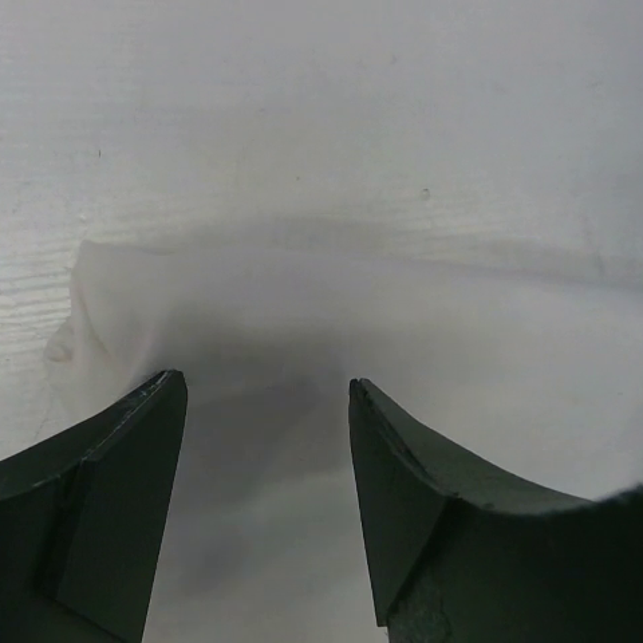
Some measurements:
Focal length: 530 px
tool tip to the white cloth at pixel (578, 385) along axis ... 48 millimetres
the white cloth at pixel (578, 385) left-right offset ... right: 135 millimetres
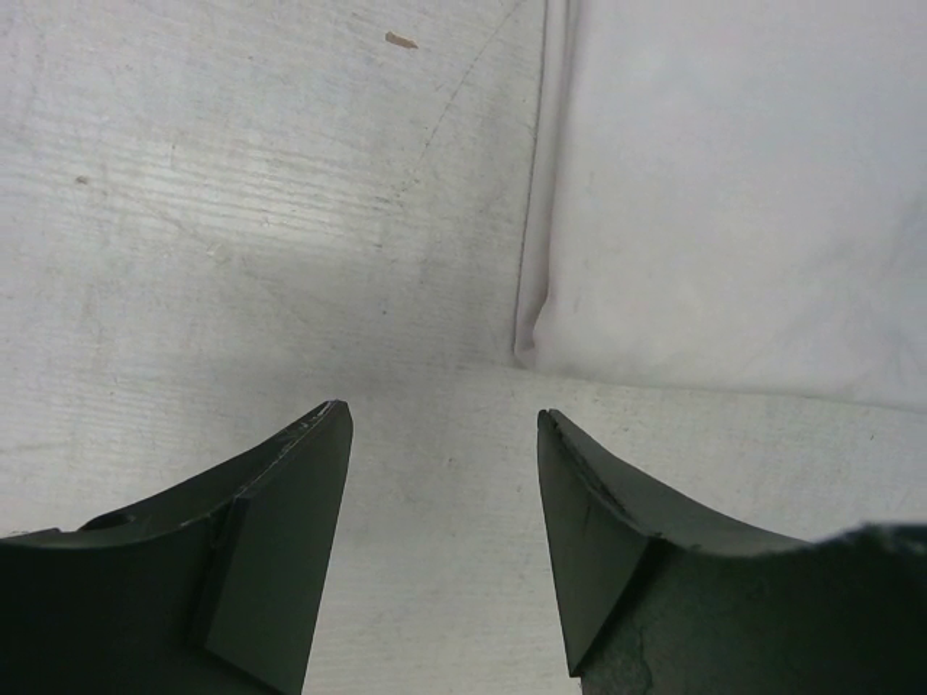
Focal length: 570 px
tool tip to the white cloth at pixel (726, 238) along axis ... 128 millimetres
the white cloth at pixel (726, 238) left-right offset ... right: 126 millimetres
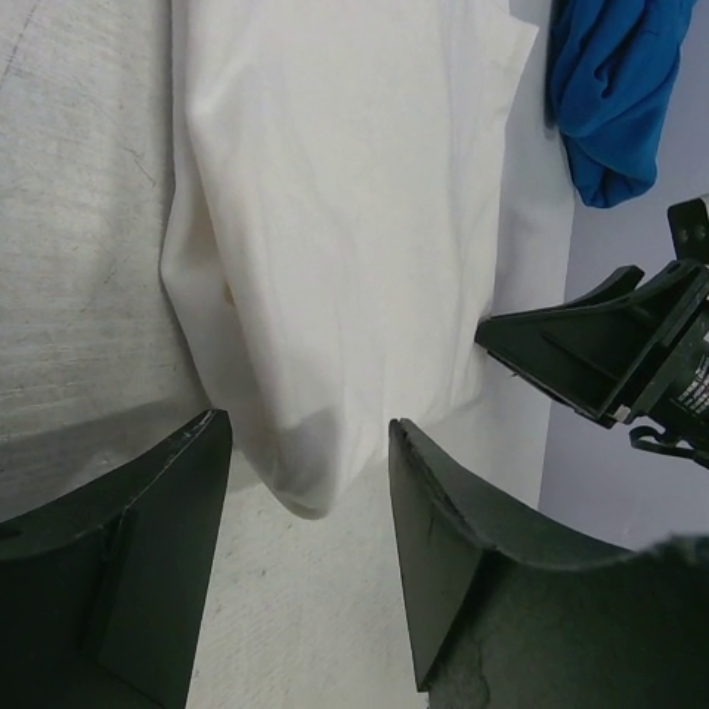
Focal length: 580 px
tool tip to the white cloth at pixel (331, 251) along axis ... 61 millimetres
the white cloth at pixel (331, 251) left-right offset ... right: 6 millimetres
